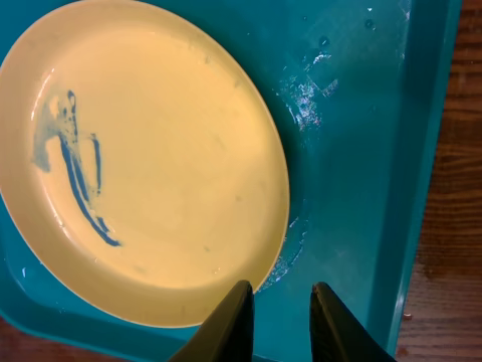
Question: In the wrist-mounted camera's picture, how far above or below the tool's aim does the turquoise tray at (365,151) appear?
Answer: Looks like 1.6 cm up.

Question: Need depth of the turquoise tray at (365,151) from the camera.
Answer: Approximately 16.5 cm.

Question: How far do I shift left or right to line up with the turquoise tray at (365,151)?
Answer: 4.2 cm right or so.

